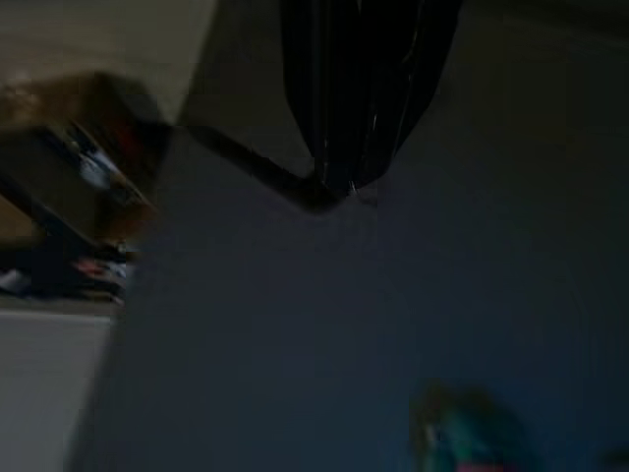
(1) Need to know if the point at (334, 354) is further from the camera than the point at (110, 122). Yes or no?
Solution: No.
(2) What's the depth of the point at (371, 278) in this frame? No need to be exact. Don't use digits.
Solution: Three hundred seventy-three millimetres.
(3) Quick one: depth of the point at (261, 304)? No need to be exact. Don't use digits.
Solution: Three hundred thirty-nine millimetres.
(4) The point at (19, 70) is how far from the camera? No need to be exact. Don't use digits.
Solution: Eight hundred ninety millimetres.
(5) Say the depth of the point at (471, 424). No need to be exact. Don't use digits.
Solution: Two hundred ninety-two millimetres.
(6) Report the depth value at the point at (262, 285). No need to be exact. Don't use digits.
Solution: Three hundred forty-eight millimetres.
